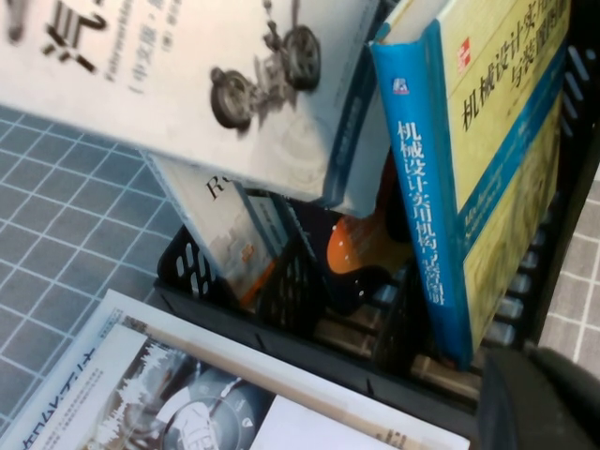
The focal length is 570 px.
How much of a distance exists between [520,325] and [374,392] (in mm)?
144

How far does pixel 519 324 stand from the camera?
17.01 inches

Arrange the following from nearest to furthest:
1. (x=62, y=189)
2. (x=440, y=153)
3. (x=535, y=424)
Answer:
(x=535, y=424)
(x=440, y=153)
(x=62, y=189)

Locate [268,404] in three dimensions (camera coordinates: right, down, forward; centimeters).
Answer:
(-1.9, 10.8, 36.9)

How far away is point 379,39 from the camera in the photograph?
22.2 cm

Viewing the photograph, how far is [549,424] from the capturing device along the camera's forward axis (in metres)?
0.086

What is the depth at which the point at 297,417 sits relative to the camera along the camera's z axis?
0.361 m

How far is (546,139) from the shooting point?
0.412 metres

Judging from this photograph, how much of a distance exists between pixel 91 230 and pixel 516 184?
37.9 centimetres

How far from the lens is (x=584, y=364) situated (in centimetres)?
41.0

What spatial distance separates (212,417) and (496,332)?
0.219 metres

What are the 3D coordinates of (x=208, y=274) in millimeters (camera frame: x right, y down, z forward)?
(-71, 29, 450)

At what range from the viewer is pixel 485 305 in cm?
39.8

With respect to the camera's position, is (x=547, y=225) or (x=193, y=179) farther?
(x=547, y=225)

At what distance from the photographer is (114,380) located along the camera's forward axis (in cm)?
39.7

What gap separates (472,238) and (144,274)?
29.8 centimetres

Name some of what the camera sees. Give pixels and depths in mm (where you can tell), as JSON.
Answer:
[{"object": "held book", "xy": [187, 85]}, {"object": "stand", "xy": [281, 300], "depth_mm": 395}]

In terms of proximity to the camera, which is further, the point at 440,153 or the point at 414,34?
the point at 440,153
